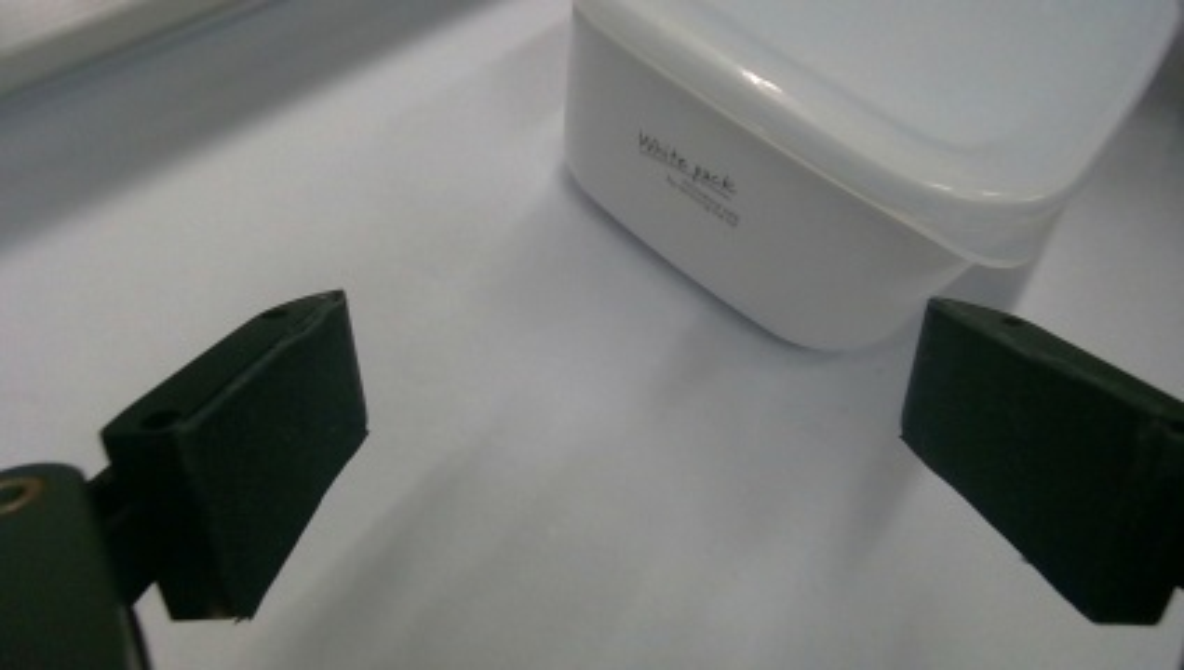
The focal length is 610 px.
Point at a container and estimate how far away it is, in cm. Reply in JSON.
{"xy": [841, 146], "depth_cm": 10.3}
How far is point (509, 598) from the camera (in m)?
0.12
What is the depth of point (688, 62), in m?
0.11
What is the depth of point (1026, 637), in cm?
12.2
